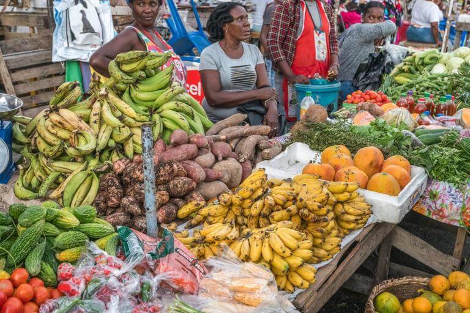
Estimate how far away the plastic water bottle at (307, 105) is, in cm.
491.0
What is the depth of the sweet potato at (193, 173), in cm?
267.8
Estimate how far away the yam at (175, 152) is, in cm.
277.7
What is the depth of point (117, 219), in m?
2.383
